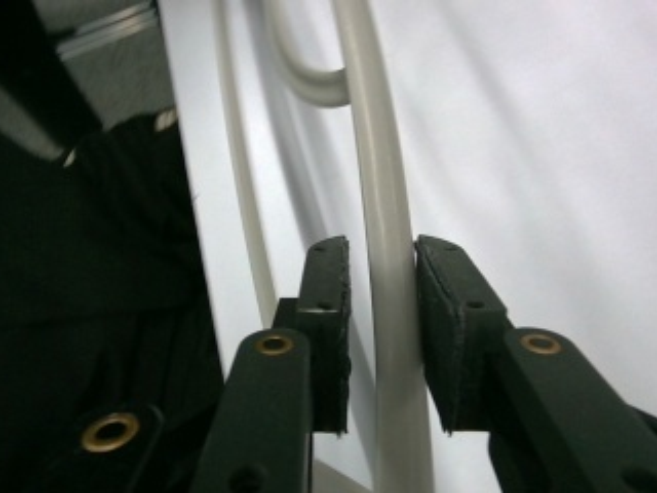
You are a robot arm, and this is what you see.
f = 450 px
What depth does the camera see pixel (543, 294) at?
About 176 millimeters.

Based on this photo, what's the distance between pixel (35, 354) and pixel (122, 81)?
About 1167 millimeters.

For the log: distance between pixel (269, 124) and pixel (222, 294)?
About 93 millimeters.

